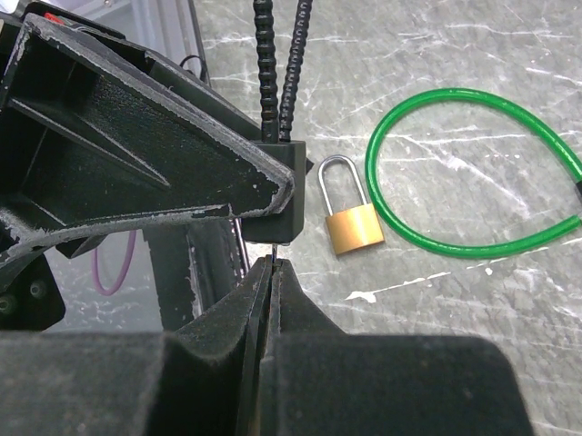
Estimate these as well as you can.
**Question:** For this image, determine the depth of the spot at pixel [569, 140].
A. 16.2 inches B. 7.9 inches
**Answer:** A. 16.2 inches

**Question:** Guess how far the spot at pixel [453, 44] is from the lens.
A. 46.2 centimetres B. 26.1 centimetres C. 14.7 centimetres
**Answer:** A. 46.2 centimetres

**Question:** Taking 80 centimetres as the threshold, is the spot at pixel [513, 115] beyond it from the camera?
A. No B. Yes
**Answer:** A. No

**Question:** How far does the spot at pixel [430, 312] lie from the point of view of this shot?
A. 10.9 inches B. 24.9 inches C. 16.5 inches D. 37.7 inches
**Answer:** C. 16.5 inches

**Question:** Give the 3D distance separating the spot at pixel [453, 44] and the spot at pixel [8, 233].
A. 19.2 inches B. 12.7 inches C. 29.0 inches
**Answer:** A. 19.2 inches

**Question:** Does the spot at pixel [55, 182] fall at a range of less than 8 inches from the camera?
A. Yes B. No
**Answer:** A. Yes

